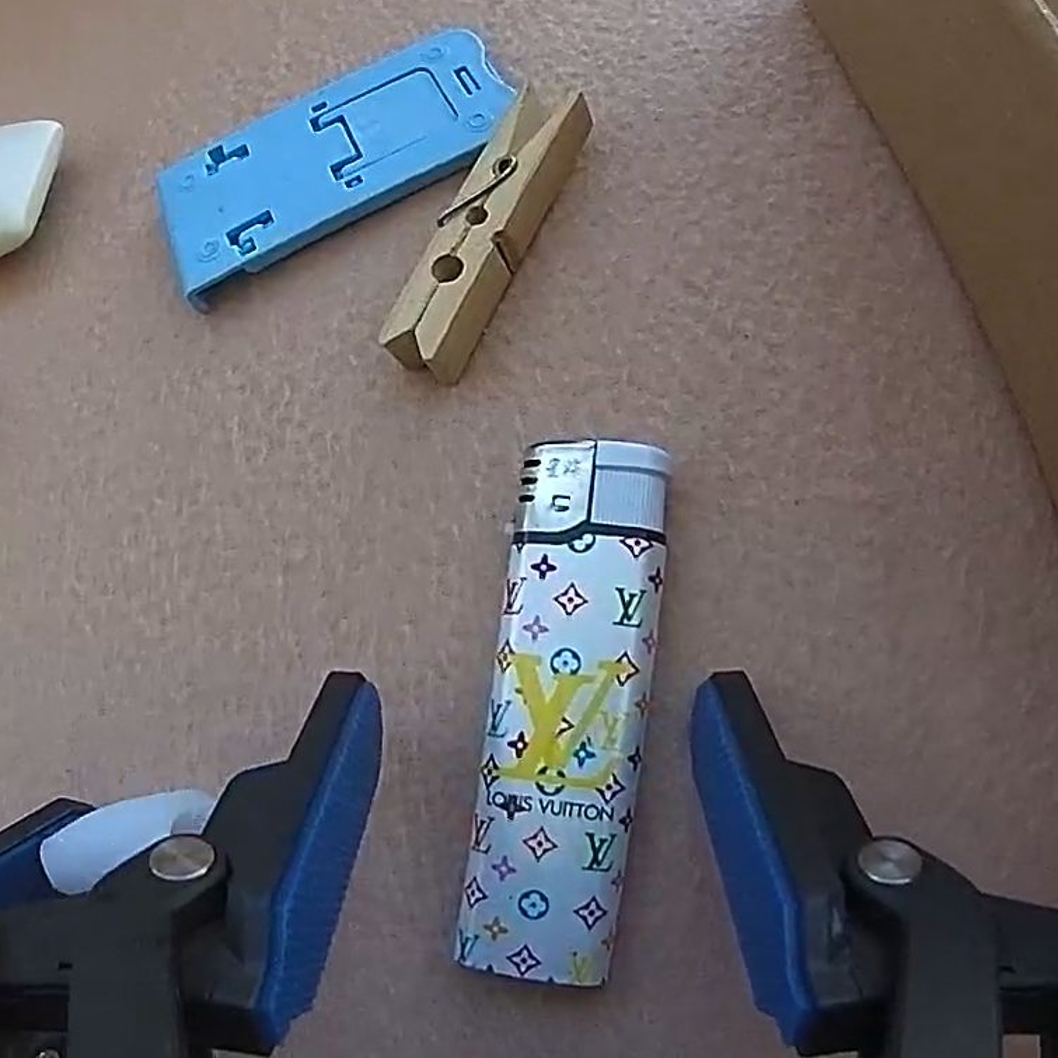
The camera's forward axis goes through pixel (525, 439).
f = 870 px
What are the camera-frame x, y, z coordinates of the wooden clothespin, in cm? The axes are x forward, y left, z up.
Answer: (14.1, 0.6, 4.0)
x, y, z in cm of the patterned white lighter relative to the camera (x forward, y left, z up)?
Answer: (11.7, -0.3, -3.4)
